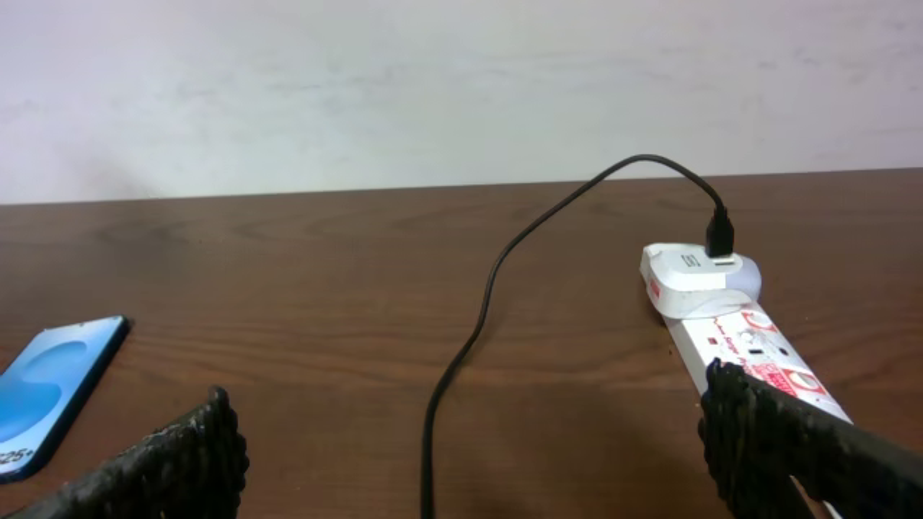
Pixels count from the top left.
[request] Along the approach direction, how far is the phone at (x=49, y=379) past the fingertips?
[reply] 20.5 centimeters
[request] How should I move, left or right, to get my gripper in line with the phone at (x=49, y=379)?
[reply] Left
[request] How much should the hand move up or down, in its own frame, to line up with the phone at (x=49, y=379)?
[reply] Down: 15.7 centimeters
